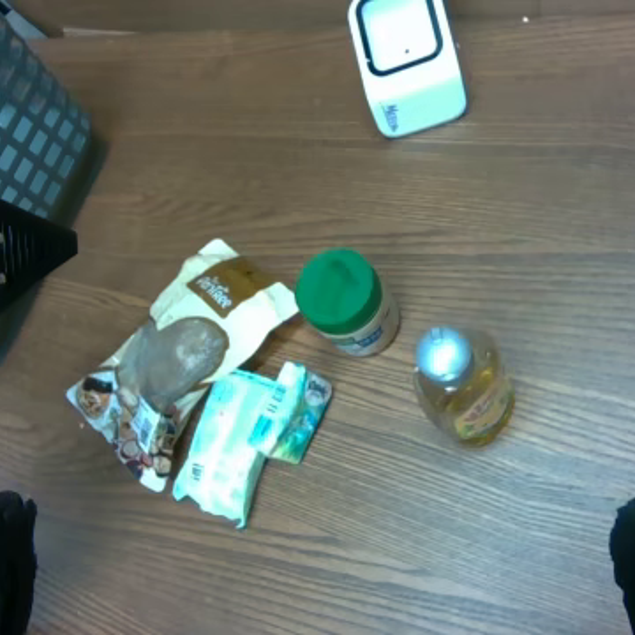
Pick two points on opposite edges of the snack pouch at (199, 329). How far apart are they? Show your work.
Actual size ≈ 21.7 cm
Edge pixels: (113, 444), (250, 262)
Size in pixels = √((250 − 113)² + (444 − 262)²) = 228 px
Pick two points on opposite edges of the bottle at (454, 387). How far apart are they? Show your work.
Actual size ≈ 5.3 cm
Edge pixels: (421, 401), (501, 369)
Size in pixels = √((501 − 421)² + (401 − 369)²) = 86 px
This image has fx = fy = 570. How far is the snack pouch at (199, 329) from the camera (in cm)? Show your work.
Depth = focal length × actual size ÷ size in pixels = 570 × 21.7 ÷ 228 = 54.2 cm
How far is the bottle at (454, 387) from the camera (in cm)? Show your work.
Depth = focal length × actual size ÷ size in pixels = 570 × 5.3 ÷ 86 = 35.1 cm
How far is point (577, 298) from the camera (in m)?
0.462
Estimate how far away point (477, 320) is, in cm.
48.4
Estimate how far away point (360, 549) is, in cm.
44.7
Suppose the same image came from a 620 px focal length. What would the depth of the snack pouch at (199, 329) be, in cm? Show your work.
Depth = focal length × actual size ÷ size in pixels = 620 × 21.7 ÷ 228 = 59.0 cm
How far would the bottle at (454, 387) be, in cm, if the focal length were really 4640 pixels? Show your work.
Depth = focal length × actual size ÷ size in pixels = 4640 × 5.3 ÷ 86 = 286.0 cm
